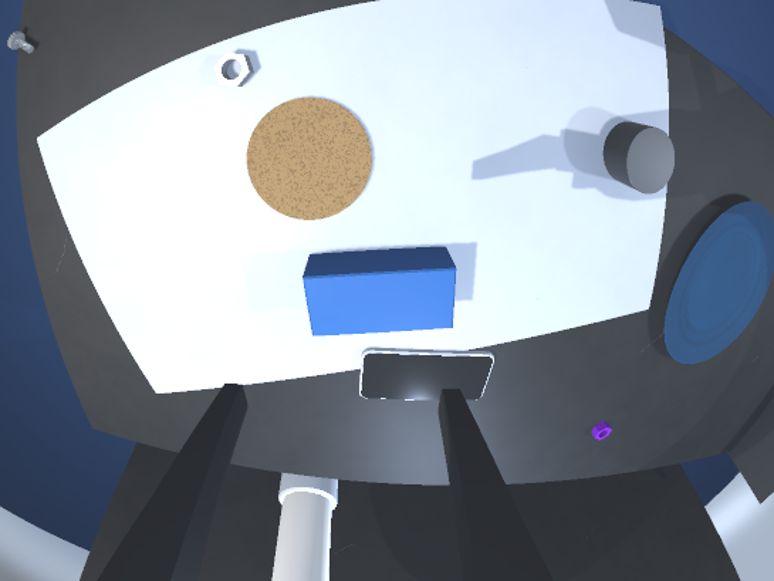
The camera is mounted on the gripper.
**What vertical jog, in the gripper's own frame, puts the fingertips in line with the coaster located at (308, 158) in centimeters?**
Up by 4.6 centimetres

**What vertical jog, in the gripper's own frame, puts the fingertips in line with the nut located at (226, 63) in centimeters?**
Up by 12.9 centimetres

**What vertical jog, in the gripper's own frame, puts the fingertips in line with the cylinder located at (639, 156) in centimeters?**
Up by 7.0 centimetres

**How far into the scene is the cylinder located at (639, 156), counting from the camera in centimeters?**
Approximately 24.7 centimetres

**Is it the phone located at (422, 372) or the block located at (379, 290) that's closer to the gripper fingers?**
The block

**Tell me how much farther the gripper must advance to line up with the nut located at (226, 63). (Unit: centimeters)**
Approximately 20.3 centimetres

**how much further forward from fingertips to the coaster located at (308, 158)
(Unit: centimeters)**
Approximately 21.0 centimetres

